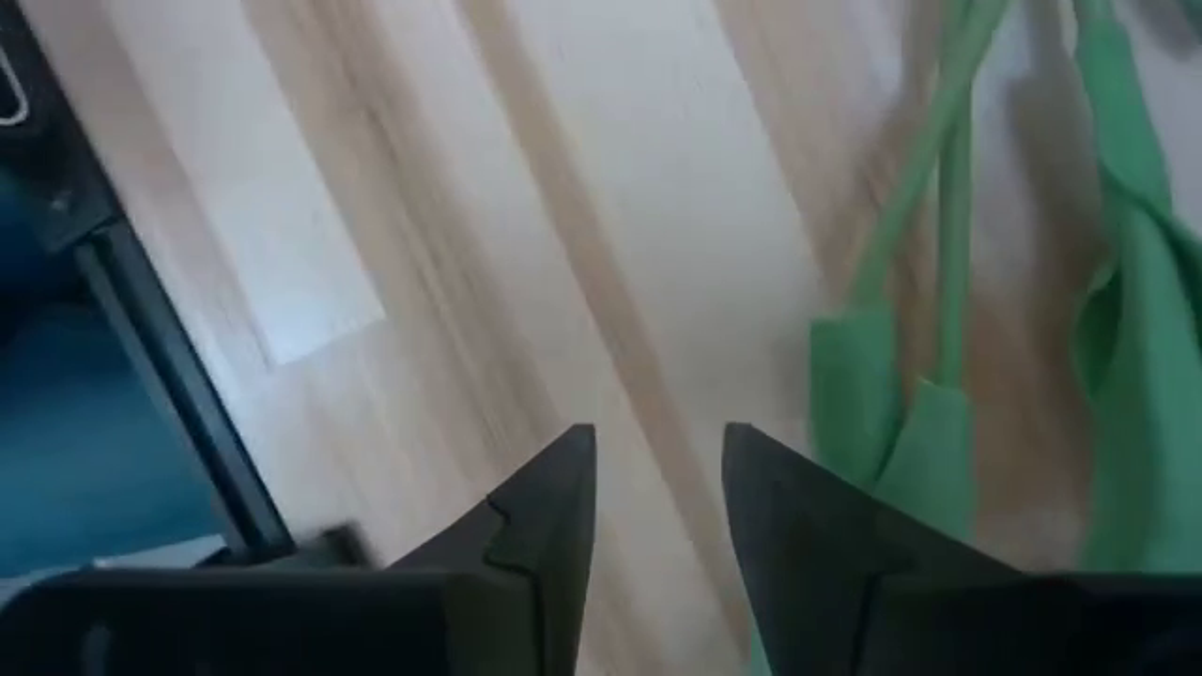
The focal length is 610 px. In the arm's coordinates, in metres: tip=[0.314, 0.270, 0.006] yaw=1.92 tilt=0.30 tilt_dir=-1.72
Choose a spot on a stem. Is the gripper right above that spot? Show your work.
Stem: pixel (861, 288)
Going straight down, the gripper lands at: (674, 417)
Gap right in the picture ≈ 0.033 m
Gap up in the picture ≈ 0.027 m
Picture right, in the arm's axes = (cos(yaw), sin(yaw)) = (cos(1.92), sin(1.92)) = (-0.342, 0.940)
Picture up, in the arm's axes = (-sin(yaw), cos(yaw)) = (-0.940, -0.342)
Move = gap right * picture right + gap up * picture up = 0.033 * (-0.342, 0.940) + 0.027 * (-0.940, -0.342) = (-0.037, 0.022) m
Target = tip + move = (0.314, 0.270) + (-0.037, 0.022) = (0.277, 0.292) m
Distance to move = sqrt((-0.037)^2 + 0.022^2) = 0.043 m
Lined up (within 0.02 m)? 0.043 >= 0.02, so no
